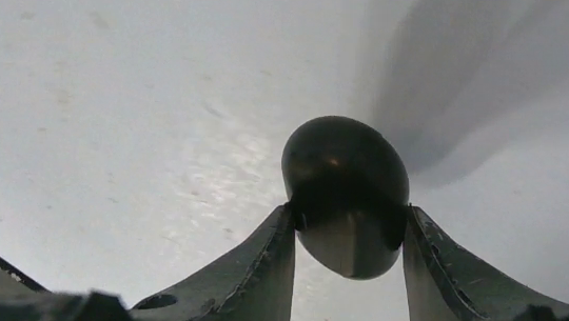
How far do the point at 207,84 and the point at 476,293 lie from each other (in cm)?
13.9

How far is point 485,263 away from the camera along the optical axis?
0.09 m

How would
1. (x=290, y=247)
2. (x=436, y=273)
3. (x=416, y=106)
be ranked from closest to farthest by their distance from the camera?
(x=436, y=273)
(x=290, y=247)
(x=416, y=106)

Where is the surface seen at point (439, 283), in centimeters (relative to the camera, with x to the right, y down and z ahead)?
(2.9, 2.3, 8.1)

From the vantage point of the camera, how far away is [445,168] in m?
0.16

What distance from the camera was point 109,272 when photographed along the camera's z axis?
304 mm

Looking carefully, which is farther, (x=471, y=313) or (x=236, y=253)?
(x=236, y=253)

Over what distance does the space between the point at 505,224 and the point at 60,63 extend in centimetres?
19.9

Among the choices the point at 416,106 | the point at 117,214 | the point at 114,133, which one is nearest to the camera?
the point at 416,106

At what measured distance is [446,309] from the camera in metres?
0.07

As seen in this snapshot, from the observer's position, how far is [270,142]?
0.19 m

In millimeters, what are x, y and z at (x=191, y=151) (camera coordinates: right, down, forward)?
(-41, -4, 210)

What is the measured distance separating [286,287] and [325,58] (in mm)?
81

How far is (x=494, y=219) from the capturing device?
0.16 m

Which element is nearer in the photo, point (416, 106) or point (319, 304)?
point (416, 106)

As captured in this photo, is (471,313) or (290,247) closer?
(471,313)

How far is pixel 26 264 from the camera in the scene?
13.62 inches

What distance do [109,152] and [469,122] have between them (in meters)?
0.17

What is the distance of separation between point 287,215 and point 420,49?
0.219 feet

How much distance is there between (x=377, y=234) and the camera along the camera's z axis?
128 millimetres

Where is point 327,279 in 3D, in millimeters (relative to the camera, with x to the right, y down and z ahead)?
(21, 58, 220)

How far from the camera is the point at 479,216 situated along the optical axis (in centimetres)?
16.3

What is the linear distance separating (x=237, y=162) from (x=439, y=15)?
0.350ft
